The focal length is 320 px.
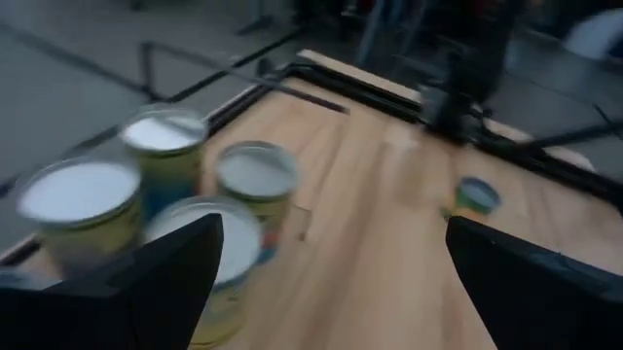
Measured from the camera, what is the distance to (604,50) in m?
4.736

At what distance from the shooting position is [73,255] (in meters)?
0.201

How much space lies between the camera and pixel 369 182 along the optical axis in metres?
0.506

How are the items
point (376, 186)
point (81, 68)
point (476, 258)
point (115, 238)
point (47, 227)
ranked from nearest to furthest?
point (476, 258) < point (47, 227) < point (115, 238) < point (376, 186) < point (81, 68)

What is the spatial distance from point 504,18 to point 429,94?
22.7 cm

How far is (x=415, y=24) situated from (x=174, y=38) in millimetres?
2023

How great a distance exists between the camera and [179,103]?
204.6cm

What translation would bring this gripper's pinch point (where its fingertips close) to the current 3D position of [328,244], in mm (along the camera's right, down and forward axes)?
(9, 64, 286)

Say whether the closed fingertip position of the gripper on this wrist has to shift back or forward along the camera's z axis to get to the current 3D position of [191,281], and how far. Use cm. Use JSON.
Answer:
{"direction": "back", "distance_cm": 2.7}

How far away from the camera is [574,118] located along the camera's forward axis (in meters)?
3.382

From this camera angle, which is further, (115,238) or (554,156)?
(554,156)

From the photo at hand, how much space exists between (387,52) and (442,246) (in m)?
3.381

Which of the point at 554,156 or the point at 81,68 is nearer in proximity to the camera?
the point at 554,156

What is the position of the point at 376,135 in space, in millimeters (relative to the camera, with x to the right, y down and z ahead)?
(122, -83, 616)

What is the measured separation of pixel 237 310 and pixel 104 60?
2655 millimetres

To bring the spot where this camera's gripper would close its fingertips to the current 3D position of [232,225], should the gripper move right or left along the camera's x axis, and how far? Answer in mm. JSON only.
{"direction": "left", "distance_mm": 65}

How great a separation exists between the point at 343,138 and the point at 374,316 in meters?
0.331

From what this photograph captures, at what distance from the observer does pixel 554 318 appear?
6.6 cm

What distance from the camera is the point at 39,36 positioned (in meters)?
2.265

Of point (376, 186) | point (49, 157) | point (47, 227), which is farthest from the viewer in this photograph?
point (49, 157)

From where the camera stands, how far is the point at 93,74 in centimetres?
207.9

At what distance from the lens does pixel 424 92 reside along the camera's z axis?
76.5 cm

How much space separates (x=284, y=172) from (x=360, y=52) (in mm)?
3305

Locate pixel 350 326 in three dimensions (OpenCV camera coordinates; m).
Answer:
(0.039, 0.153, 0.325)

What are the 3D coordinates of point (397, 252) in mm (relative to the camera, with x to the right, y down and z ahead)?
(110, 97, 412)

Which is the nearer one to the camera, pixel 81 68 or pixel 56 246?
pixel 56 246

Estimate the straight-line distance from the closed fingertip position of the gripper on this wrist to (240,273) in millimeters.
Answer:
101
